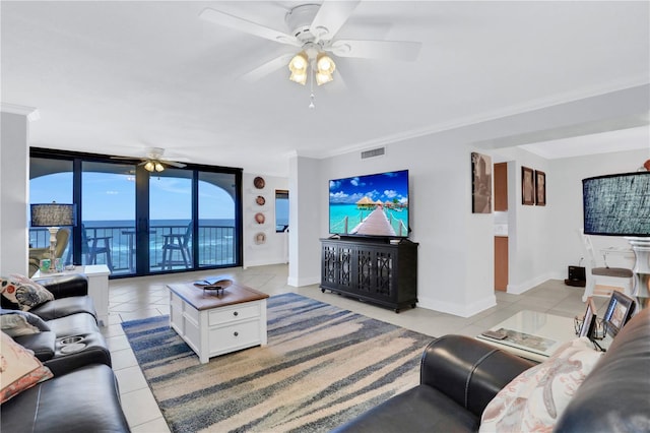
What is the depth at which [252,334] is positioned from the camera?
2.75m

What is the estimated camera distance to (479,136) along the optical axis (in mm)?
3486

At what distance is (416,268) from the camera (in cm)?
412

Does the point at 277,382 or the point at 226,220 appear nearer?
the point at 277,382

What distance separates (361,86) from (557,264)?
536cm

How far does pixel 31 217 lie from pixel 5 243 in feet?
1.14

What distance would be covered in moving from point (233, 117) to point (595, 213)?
329cm

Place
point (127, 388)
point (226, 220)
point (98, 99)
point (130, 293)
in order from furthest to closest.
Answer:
point (226, 220)
point (130, 293)
point (98, 99)
point (127, 388)

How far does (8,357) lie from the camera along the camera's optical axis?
4.20ft

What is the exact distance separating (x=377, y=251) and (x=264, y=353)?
1957mm

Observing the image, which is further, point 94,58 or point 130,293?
point 130,293

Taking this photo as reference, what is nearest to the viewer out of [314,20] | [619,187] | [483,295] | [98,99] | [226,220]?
[619,187]

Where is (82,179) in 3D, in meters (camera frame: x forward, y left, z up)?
(5.49, 4.23, 0.65)

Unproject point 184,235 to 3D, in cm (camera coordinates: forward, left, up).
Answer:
(658, 294, -39)

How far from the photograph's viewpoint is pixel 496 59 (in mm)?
2240

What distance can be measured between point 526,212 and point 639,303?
428 cm

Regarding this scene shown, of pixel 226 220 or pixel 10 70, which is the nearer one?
pixel 10 70

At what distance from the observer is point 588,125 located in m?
2.86

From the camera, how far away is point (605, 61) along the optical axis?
226cm

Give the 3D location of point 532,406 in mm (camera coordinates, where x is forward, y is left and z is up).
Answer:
(808, -534, -487)

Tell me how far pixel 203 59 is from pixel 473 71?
6.61 ft

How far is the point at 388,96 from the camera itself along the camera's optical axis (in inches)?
114

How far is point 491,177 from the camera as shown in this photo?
4043 millimetres
